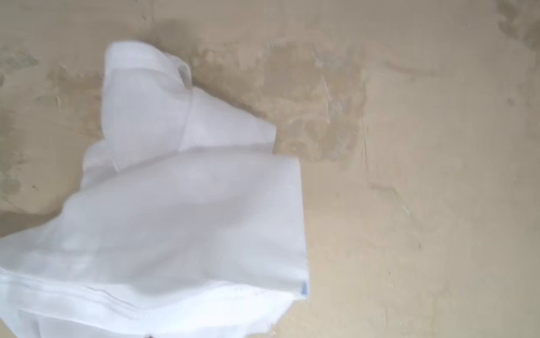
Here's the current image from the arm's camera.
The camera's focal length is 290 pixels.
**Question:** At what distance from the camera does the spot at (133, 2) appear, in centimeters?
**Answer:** It's roughly 23.3 cm from the lens.

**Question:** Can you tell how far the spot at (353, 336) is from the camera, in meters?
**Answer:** Estimated at 0.200 m.

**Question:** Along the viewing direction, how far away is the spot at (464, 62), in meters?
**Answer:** 0.233 m, roughly.

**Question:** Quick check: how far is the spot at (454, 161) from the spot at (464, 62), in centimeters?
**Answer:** Roughly 6.4 cm in a straight line.

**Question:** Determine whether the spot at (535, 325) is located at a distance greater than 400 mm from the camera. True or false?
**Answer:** False.

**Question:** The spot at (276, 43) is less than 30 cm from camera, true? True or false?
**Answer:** True.

